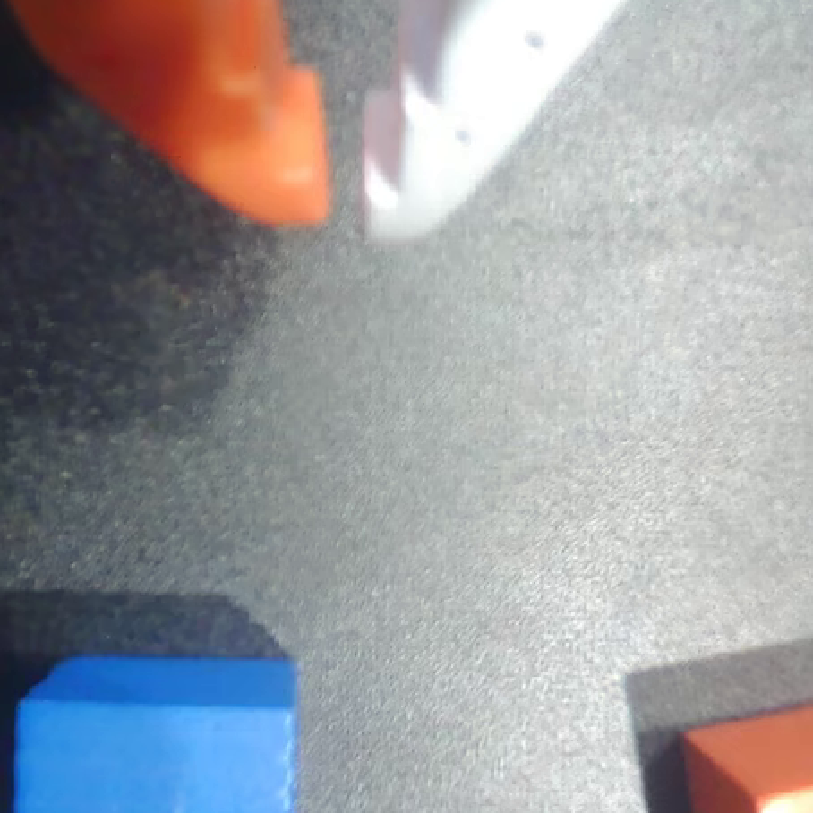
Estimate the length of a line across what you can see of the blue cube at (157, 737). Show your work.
Real size: about 3.6 cm
Opposite edges: (17, 737), (294, 737)
Size in pixels = 294 - 17 = 277 px
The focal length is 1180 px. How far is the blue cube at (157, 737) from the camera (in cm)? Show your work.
Distance = focal length * real size / size in pixels = 1180 * 3.6 / 277 = 15.3 cm
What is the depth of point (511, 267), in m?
0.18
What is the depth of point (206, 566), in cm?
17.1
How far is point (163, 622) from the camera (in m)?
0.17
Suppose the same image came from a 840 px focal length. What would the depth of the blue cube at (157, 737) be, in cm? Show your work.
Distance = focal length * real size / size in pixels = 840 * 3.6 / 277 = 10.9 cm
